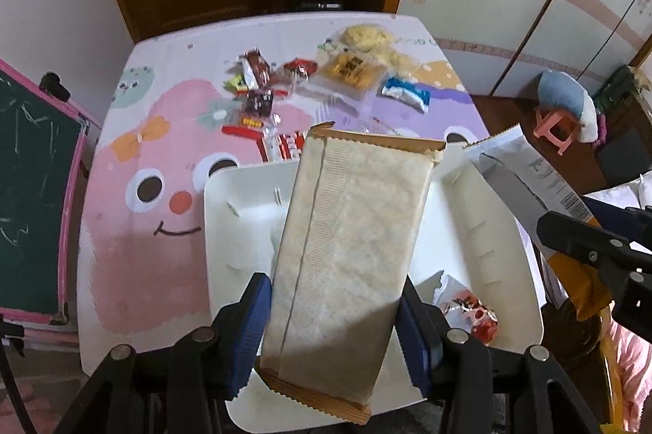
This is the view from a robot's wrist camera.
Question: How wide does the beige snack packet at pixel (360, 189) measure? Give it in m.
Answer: roughly 0.051 m

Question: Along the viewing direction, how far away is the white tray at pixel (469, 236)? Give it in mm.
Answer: Depth: 339 mm.

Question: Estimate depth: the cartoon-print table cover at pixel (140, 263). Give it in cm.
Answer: About 30.7 cm.

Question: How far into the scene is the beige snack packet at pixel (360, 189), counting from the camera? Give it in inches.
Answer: It's about 4.2 in away.

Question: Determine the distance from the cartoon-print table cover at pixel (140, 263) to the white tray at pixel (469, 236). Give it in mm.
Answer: My estimate is 421 mm.

